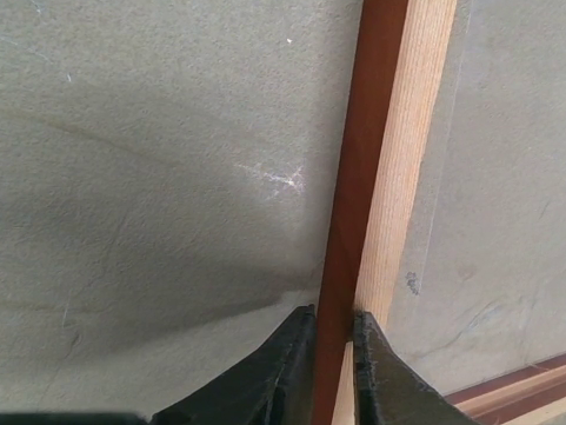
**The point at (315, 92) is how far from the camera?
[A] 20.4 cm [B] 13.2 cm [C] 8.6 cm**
[B]

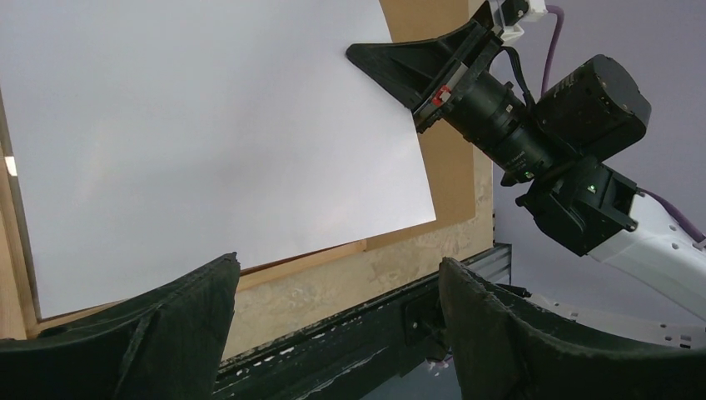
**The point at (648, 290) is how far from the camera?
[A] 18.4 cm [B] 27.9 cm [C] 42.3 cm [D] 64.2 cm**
[D]

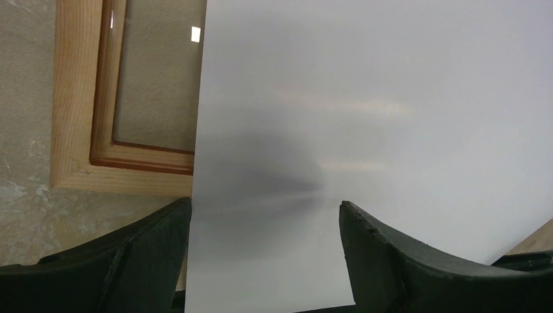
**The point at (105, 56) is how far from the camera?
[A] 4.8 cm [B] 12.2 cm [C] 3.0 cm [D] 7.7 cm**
[B]

